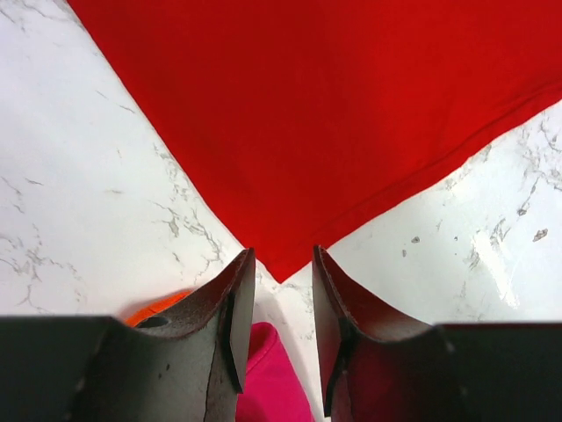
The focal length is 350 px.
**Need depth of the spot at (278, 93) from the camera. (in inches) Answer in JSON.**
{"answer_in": 7.3}

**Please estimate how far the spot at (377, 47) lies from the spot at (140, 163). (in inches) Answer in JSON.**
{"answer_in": 5.7}

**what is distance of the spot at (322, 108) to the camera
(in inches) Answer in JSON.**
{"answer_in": 7.5}

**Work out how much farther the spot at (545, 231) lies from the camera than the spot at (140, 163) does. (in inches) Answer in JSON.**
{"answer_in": 1.2}

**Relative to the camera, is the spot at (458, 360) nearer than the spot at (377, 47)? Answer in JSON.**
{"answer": true}

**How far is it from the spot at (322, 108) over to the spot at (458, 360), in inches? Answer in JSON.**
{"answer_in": 6.8}

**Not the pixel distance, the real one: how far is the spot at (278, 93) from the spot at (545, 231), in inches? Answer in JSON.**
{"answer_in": 7.9}

